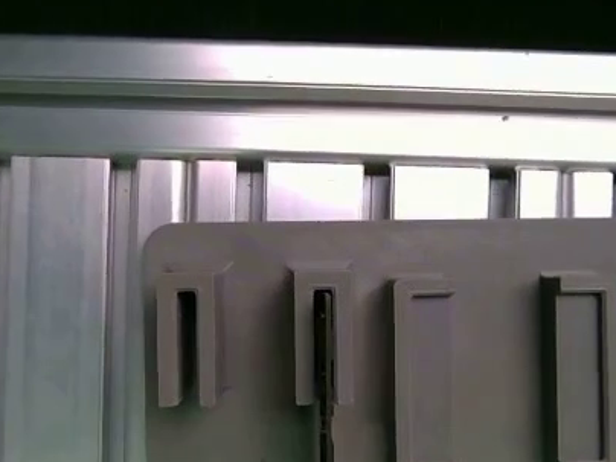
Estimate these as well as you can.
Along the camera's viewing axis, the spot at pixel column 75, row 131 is 0.18 metres out.
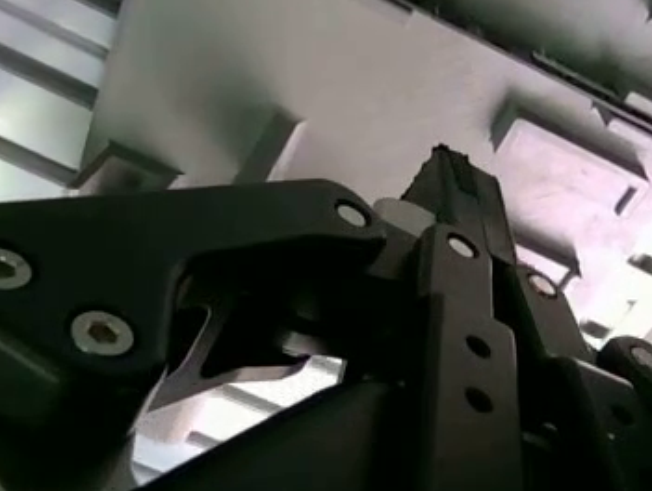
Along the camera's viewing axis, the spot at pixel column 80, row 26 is 0.29 metres out.
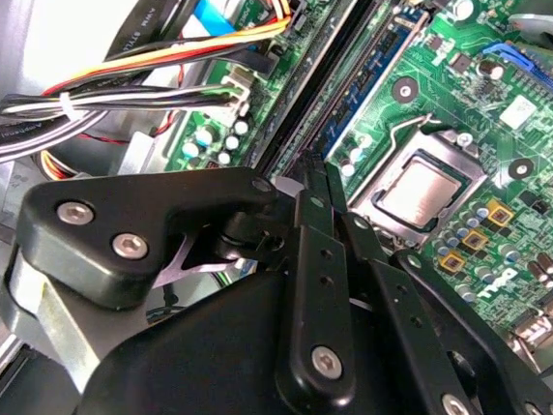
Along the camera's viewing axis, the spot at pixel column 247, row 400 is 0.06 metres out.
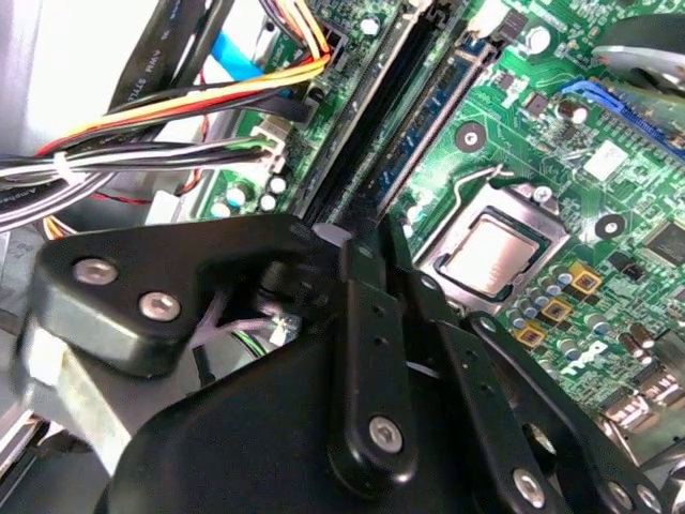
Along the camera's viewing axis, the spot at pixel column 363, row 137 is 0.16 metres out.
